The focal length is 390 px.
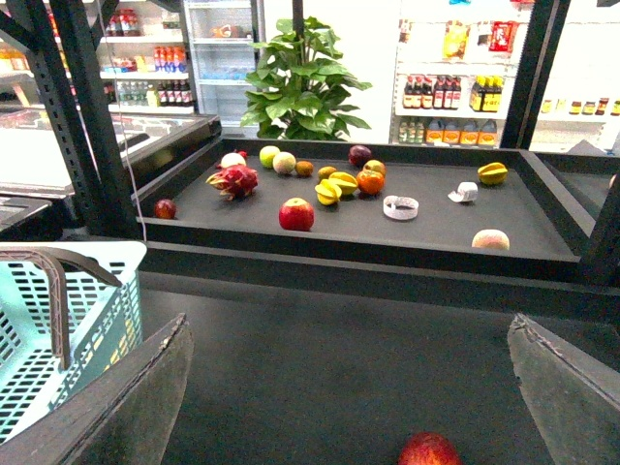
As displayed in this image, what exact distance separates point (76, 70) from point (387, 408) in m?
0.859

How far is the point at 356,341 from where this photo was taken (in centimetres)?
70.6

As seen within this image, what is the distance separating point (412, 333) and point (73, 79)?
2.761 feet

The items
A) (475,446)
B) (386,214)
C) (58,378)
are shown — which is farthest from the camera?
(386,214)

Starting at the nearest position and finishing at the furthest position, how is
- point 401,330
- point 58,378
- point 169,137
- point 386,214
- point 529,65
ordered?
1. point 58,378
2. point 401,330
3. point 386,214
4. point 169,137
5. point 529,65

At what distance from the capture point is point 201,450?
0.542 meters

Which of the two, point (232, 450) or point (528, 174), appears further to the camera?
point (528, 174)

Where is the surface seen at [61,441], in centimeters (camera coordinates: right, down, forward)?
(-4.0, 3.3, 6.1)

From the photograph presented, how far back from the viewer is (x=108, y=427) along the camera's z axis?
0.220ft

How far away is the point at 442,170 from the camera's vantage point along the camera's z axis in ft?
4.560

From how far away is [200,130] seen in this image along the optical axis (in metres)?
1.463

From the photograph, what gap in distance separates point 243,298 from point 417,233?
1.623ft

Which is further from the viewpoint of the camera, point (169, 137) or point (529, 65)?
point (529, 65)

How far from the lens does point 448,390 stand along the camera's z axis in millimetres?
612

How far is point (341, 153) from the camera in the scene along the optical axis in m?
1.511

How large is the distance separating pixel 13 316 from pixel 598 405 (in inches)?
32.38

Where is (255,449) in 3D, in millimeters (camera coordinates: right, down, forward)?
(-78, 300, 543)

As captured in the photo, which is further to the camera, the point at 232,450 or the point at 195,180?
the point at 195,180

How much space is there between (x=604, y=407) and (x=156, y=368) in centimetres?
8.7

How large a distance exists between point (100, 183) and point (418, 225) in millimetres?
820

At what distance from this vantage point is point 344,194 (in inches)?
48.36

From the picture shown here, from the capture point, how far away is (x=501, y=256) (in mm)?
819

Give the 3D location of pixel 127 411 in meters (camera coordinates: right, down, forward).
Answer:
(-0.034, 0.033, 0.072)
